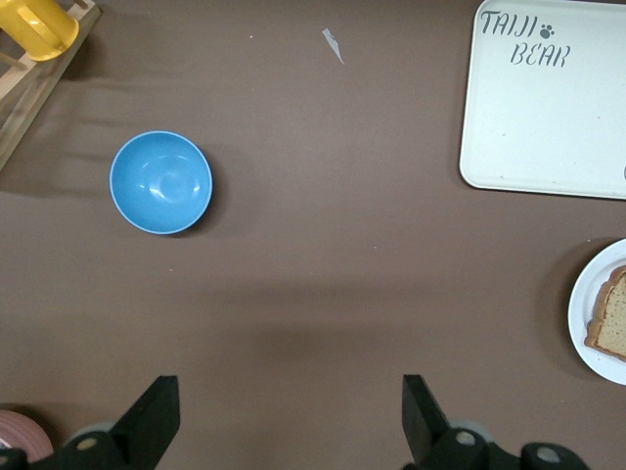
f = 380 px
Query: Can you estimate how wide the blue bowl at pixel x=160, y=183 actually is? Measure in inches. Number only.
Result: 5.2
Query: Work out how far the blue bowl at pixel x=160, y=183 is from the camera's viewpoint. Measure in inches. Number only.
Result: 21.1
